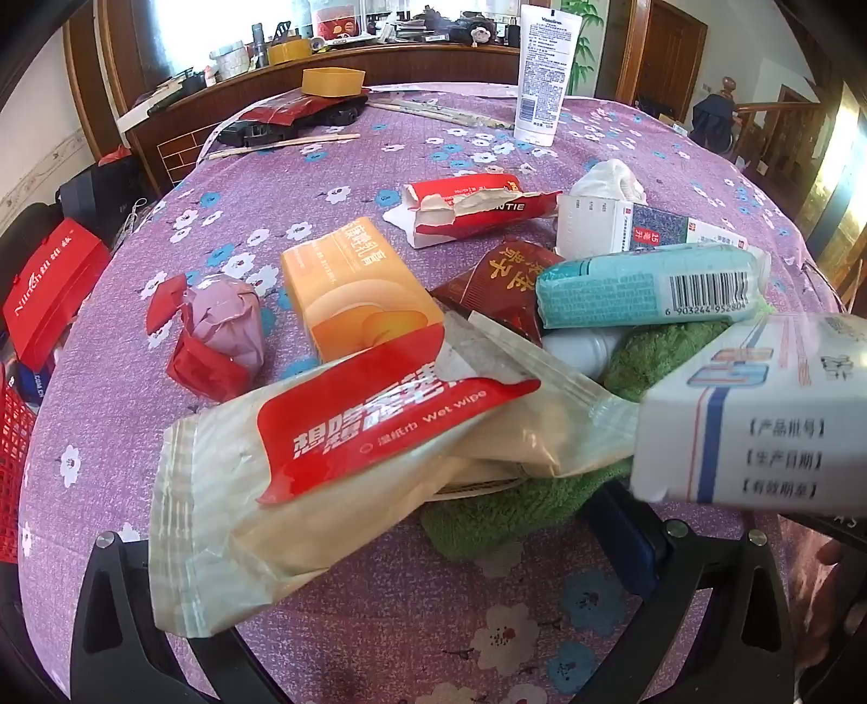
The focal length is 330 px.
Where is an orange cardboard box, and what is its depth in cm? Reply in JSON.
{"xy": [356, 297], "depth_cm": 12.4}
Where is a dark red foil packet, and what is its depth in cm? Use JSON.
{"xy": [498, 287], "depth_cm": 12.0}
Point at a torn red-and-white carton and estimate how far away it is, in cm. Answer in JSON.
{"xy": [440, 211], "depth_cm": 15.3}
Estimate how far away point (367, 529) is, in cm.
6.3
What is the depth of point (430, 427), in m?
0.07
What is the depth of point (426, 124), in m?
0.31
